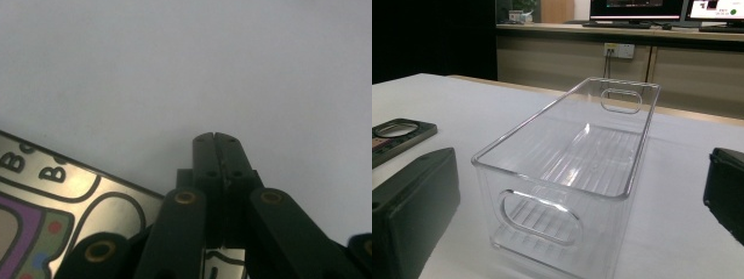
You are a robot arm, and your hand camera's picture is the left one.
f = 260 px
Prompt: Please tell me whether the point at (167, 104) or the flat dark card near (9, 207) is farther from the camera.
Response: The point at (167, 104) is the more distant one.

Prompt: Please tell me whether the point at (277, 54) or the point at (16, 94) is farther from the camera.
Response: The point at (277, 54) is the more distant one.

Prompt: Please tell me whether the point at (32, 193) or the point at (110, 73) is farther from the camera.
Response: The point at (110, 73) is the more distant one.

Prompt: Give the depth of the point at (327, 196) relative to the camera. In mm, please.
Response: Approximately 121 mm.

